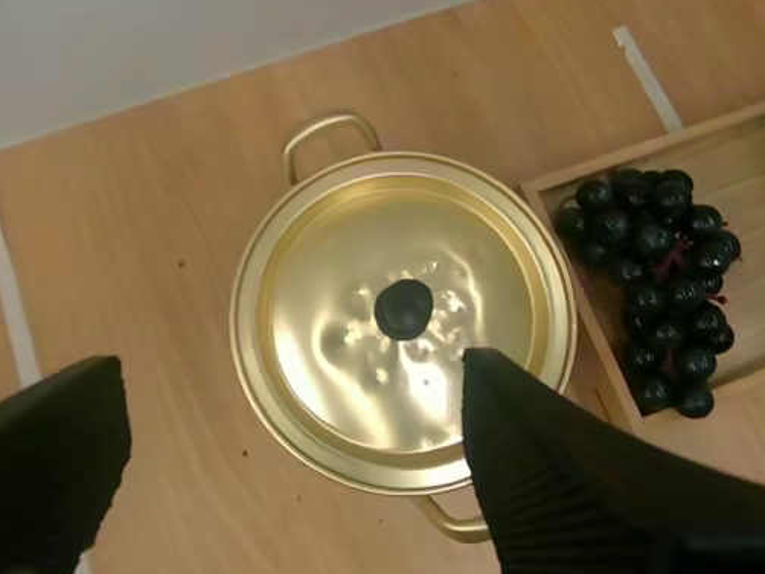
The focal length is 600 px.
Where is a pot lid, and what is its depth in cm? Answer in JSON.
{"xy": [352, 244], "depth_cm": 30.6}
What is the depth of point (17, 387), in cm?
34.9
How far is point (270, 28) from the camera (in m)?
0.379
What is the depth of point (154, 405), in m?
0.349
